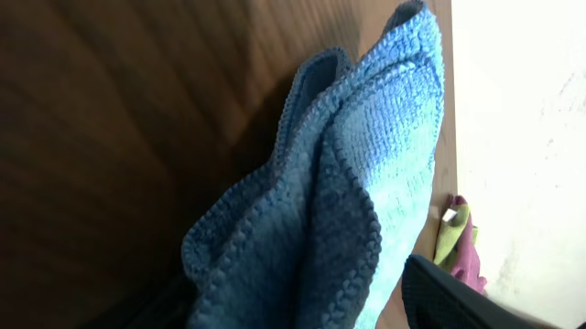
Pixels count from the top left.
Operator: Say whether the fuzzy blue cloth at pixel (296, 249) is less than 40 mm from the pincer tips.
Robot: yep
